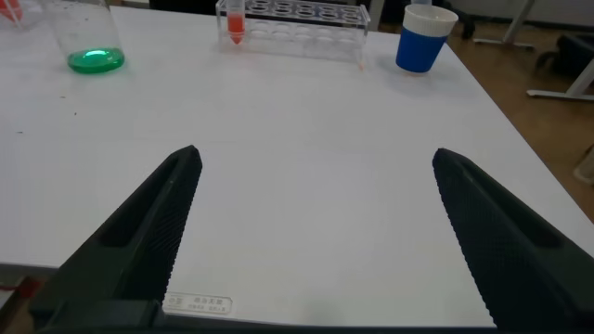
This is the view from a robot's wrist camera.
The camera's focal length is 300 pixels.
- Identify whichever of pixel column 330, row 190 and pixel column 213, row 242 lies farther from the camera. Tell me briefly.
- Pixel column 330, row 190 is deeper.
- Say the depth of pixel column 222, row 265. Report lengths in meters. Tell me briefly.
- The depth is 0.236 m.
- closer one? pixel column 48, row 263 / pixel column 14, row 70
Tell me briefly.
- Pixel column 48, row 263 is nearer.
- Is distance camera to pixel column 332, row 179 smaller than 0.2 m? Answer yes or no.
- no
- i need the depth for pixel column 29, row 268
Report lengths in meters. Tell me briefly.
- Depth: 0.224 m.
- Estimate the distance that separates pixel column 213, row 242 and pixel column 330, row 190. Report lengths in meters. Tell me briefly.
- Approximately 0.123 m.
